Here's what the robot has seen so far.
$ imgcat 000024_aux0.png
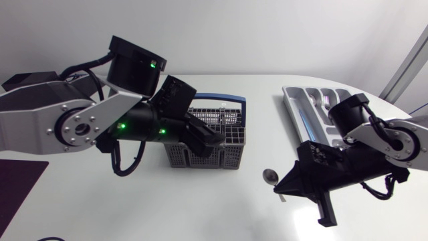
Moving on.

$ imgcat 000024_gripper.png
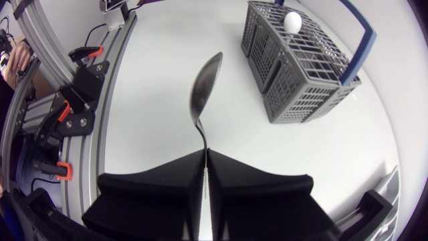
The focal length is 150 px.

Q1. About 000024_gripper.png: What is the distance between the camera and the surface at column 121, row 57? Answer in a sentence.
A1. The surface at column 121, row 57 sits 31 cm from the camera.

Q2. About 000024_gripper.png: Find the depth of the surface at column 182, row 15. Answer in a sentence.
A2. In camera coordinates, the surface at column 182, row 15 has a depth of 42 cm.

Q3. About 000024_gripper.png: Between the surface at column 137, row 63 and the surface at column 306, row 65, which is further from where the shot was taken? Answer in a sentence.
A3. Ranking the surface at column 306, row 65 and the surface at column 137, row 63 by depth, the farther comes out as the surface at column 137, row 63.

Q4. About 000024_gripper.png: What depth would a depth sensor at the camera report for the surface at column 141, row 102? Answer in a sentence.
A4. The distance between the lens and the surface at column 141, row 102 is 25 cm.

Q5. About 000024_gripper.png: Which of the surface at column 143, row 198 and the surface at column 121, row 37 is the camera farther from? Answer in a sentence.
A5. Between the surface at column 121, row 37 and the surface at column 143, row 198, the one that lies farther from the camera is the surface at column 121, row 37.

